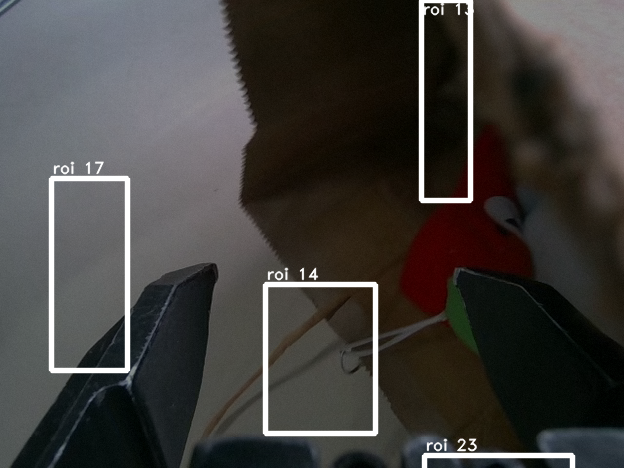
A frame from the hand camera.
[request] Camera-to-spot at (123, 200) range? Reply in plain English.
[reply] Close to 10.4 inches.
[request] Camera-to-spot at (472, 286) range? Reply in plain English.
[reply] Its depth is about 3.9 inches.
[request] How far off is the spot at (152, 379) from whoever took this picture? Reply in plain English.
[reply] It's 2.4 inches away.
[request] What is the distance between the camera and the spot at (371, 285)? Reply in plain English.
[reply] 8.1 inches, roughly.
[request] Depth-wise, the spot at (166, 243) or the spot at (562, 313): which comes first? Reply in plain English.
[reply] The spot at (562, 313) sits closer.
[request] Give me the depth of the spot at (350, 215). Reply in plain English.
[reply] Roughly 8.8 inches from the viewpoint.
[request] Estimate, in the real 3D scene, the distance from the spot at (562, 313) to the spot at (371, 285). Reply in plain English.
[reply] Approximately 5.4 inches.
